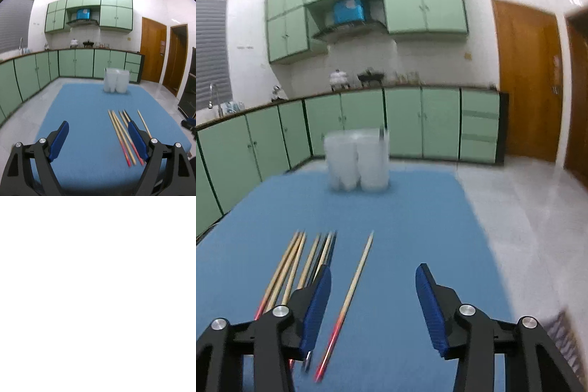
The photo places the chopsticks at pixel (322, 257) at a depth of 30.7 cm.
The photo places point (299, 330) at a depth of 6.2 cm.
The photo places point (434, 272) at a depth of 28.2 cm.
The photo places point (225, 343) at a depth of 4.4 cm.
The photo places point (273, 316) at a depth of 6.2 cm.
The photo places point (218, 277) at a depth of 25.8 cm.
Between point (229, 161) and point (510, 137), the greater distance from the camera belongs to point (510, 137).
